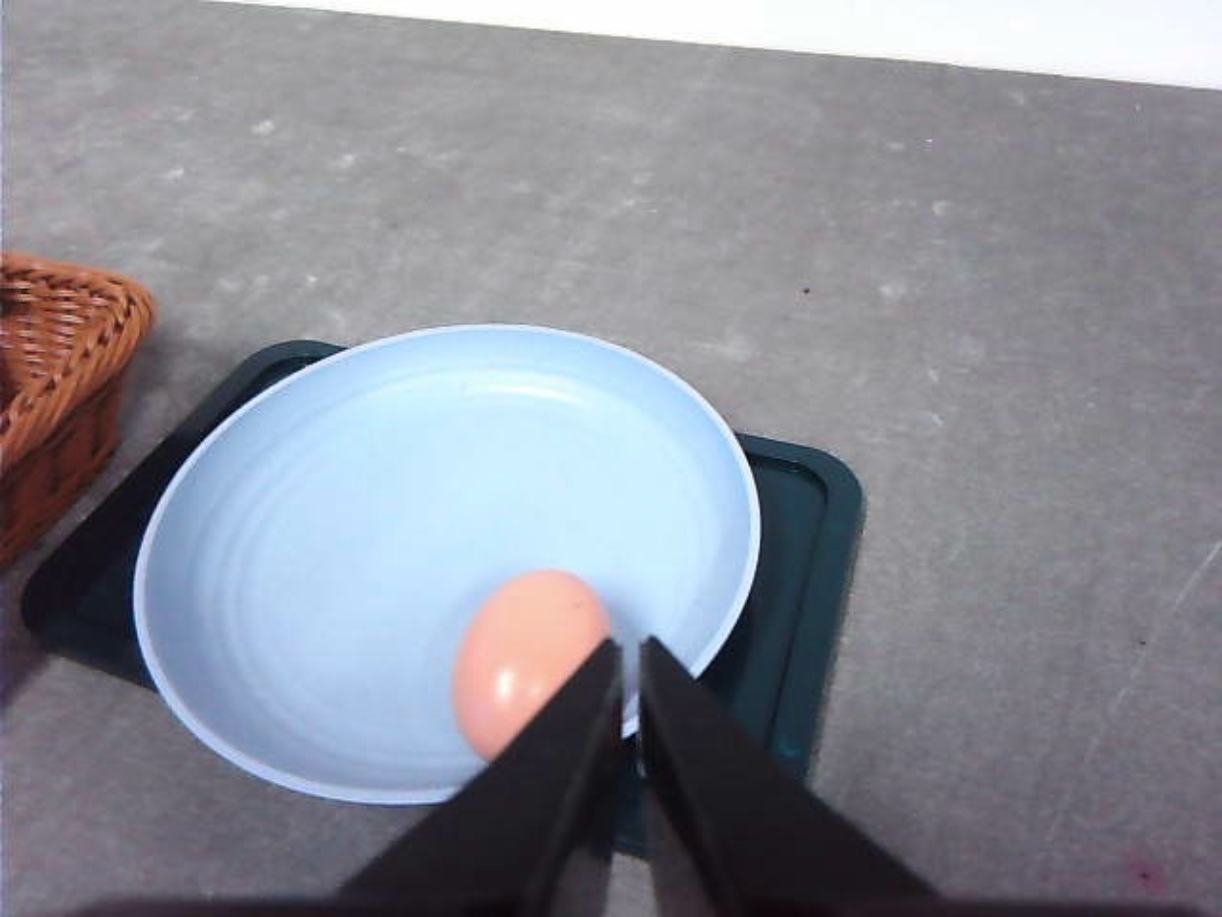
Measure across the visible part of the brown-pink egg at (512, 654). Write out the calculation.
True span: about 5.1 cm
Edge pixels: (456, 716), (582, 579)
Apparent span = sqrt((582 - 456)^2 + (716 - 579)^2) = 186 px
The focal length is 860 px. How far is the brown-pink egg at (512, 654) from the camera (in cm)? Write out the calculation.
Depth = focal length * true span / apparent span = 860 * 5.1 / 186 = 23.6 cm
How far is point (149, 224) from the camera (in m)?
0.486
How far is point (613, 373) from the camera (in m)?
0.345
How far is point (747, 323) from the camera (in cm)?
40.6
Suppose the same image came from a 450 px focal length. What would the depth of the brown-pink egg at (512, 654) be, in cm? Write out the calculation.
Depth = focal length * true span / apparent span = 450 * 5.1 / 186 = 12.3 cm
